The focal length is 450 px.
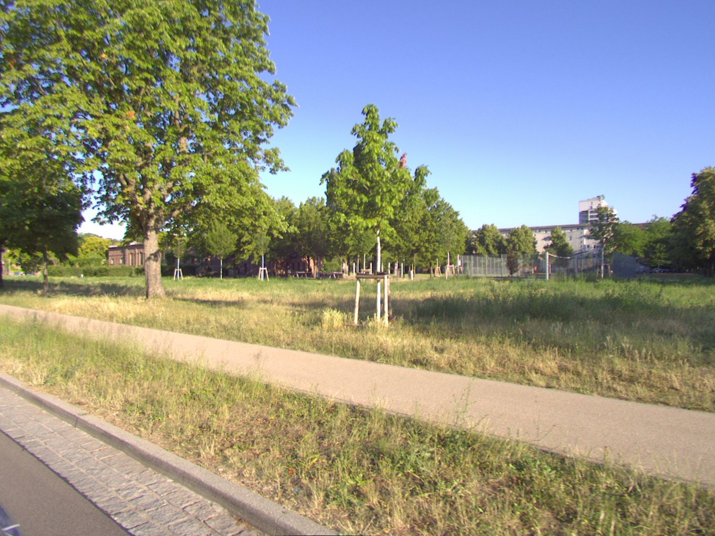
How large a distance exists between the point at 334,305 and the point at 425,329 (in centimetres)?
597

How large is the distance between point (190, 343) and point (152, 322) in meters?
2.83

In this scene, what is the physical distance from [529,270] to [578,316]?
65.5m

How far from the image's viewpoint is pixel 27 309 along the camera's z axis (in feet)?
57.2

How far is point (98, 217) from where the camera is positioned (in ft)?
58.2

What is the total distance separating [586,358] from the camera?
251 inches

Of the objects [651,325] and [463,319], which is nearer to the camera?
[651,325]

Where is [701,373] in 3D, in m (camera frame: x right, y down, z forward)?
(4.11, 1.23, 5.64)

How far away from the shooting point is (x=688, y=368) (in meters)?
5.82

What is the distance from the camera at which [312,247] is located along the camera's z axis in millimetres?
52790

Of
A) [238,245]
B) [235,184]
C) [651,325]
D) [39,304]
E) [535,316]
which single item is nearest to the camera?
[651,325]

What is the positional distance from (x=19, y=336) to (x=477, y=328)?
10.1m

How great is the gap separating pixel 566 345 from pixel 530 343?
754mm

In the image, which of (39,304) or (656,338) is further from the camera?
(39,304)

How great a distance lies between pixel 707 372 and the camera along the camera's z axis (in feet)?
18.6

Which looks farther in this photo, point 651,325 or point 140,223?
point 140,223

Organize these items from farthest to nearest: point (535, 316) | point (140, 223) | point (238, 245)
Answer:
point (238, 245) > point (140, 223) > point (535, 316)

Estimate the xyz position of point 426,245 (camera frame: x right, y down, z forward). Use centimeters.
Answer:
(707, -229, 4682)

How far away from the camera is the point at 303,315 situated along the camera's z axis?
1320cm

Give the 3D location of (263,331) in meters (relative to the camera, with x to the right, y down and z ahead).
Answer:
(-2.10, 1.37, 9.84)

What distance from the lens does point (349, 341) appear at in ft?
27.1

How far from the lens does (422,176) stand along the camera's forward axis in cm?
918

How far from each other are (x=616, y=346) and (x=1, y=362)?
995 cm
